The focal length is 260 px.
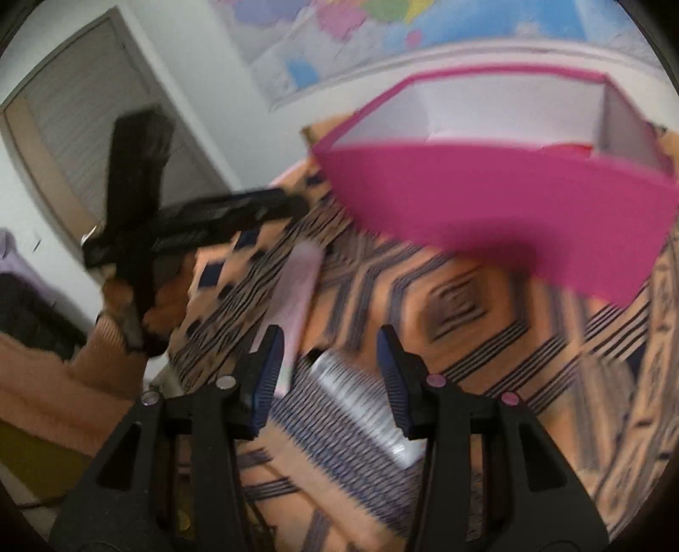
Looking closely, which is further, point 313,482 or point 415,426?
point 313,482

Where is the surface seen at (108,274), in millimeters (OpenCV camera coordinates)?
(-152, 5, 132)

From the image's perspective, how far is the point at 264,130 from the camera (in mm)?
788

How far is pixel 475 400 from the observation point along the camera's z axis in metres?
0.07

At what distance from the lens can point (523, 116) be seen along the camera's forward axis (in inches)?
8.90

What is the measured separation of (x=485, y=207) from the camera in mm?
139

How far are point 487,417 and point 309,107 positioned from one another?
676 millimetres

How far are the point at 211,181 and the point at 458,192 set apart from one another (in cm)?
141.8

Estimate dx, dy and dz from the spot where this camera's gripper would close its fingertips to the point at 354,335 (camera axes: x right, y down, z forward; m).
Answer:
(0.018, 0.016, 0.065)

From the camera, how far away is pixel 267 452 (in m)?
0.15

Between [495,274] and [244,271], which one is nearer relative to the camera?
[495,274]

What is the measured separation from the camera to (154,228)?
0.12 m

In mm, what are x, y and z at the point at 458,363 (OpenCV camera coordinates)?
(81, 60, 141)

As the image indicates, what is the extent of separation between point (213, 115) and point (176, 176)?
40.4 cm

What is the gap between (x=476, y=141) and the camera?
11.1 cm

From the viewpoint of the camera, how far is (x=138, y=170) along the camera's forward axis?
12.4cm

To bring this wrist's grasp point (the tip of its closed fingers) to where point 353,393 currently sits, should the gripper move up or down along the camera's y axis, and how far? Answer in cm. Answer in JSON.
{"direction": "down", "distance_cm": 3.9}

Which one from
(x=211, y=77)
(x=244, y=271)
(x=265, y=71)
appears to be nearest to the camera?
(x=244, y=271)

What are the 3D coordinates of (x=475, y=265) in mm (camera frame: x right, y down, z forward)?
(115, -1, 184)

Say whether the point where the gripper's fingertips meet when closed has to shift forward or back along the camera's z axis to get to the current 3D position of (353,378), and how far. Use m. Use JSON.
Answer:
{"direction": "forward", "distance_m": 0.020}

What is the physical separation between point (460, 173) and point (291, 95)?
60.7 cm

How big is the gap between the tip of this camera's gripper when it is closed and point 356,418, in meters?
0.05

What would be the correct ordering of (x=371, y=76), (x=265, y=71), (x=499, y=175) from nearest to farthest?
(x=499, y=175), (x=371, y=76), (x=265, y=71)

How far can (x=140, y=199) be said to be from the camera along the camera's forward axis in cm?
13.5

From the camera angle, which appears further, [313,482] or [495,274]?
[495,274]

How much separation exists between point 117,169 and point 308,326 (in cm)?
19.2

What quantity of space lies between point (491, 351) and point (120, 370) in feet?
1.01
